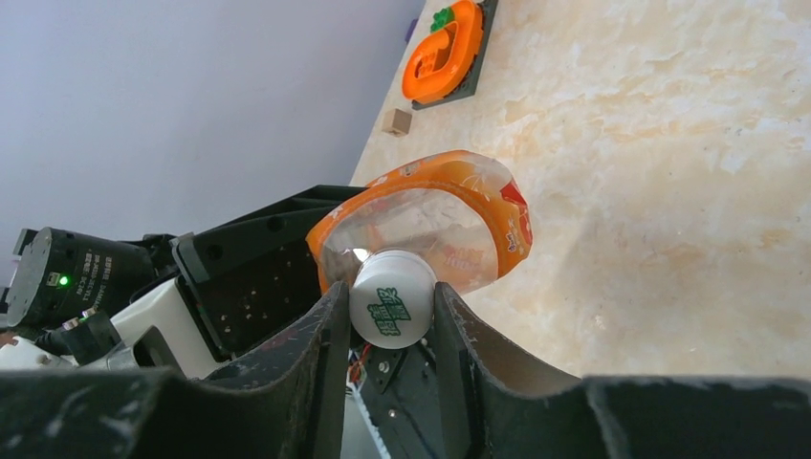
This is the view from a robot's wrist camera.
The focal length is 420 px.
Measured at the fingertips, my distance to the white cap is 1.5 cm.
